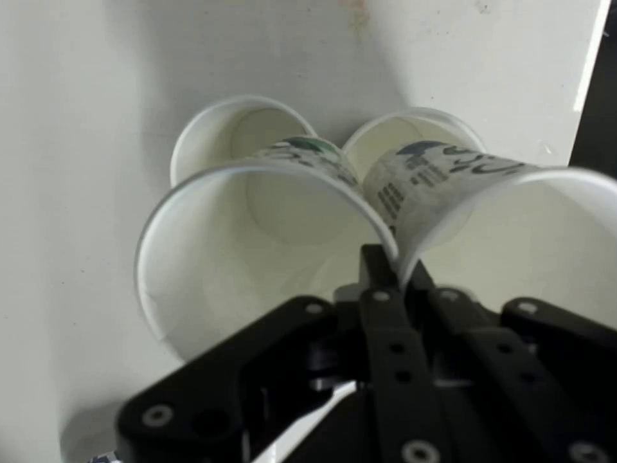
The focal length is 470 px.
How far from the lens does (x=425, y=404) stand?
0.080 metres

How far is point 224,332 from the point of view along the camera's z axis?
19.3 centimetres

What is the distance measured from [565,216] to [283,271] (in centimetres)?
13.3

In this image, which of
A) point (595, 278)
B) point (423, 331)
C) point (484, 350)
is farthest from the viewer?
point (595, 278)

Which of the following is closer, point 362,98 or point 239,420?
point 239,420

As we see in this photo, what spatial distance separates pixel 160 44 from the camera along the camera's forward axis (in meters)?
0.351

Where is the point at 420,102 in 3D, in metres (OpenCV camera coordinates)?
(0.084, -0.097, 0.356)

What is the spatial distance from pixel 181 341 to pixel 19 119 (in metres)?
0.301

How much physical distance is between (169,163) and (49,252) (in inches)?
5.43

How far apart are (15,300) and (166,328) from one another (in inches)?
13.05

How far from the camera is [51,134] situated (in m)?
0.375

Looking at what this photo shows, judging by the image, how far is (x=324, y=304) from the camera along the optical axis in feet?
0.398

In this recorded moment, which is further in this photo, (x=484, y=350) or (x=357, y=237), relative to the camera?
(x=357, y=237)

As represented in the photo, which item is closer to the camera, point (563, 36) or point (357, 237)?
point (357, 237)

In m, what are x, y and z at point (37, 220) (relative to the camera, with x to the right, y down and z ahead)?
(-0.231, -0.010, 0.399)

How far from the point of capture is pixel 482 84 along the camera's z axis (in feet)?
1.151

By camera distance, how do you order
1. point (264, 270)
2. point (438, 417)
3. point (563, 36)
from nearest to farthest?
point (438, 417)
point (264, 270)
point (563, 36)

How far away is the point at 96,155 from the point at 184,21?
127 millimetres

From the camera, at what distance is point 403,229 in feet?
0.538

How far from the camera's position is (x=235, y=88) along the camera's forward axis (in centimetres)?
35.8

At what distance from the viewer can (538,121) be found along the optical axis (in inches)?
14.09

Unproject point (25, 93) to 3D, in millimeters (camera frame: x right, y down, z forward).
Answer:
(-222, -108, 367)

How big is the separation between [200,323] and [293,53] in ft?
0.772
